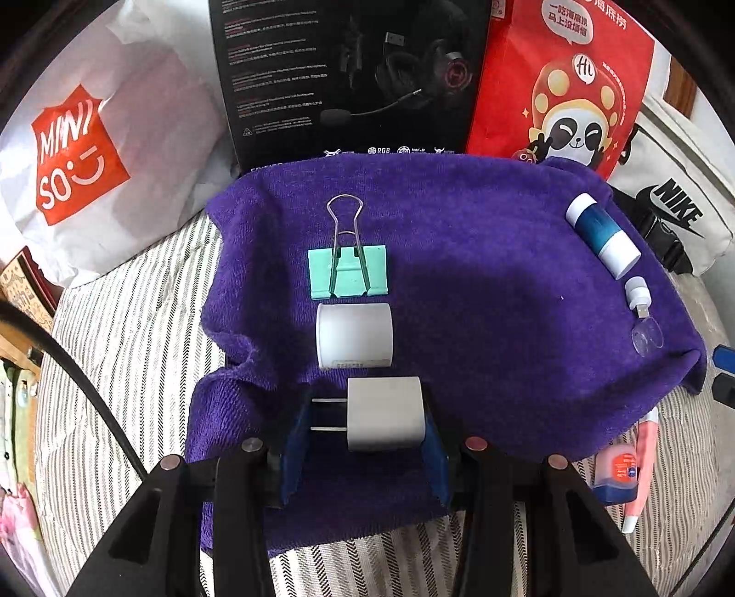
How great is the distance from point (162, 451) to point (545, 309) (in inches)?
9.32

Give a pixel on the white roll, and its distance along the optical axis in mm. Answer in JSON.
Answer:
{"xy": [355, 335], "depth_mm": 112}

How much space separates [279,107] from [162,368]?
0.650 ft

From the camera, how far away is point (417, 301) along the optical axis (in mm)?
151

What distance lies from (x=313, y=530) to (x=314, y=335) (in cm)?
9.3

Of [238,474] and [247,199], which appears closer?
[238,474]

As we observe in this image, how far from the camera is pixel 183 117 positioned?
128 millimetres

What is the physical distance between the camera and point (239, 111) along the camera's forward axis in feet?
0.51

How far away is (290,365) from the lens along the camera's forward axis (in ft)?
0.42

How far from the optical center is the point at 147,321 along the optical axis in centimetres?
15.0

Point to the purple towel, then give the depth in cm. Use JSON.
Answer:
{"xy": [483, 285], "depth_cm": 15.8}

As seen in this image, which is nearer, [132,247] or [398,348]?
[398,348]

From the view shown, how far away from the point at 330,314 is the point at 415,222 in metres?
0.11

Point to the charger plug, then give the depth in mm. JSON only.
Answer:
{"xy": [385, 414], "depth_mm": 94}

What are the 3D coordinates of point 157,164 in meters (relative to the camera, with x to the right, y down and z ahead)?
(-0.138, -0.104, 0.131)

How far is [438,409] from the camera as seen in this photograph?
0.10 metres

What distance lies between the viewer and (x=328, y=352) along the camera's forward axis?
0.364 feet

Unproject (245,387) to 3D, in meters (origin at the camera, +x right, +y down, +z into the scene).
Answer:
(-0.044, 0.025, 0.097)

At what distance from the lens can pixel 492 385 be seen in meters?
0.13

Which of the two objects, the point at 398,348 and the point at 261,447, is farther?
the point at 398,348
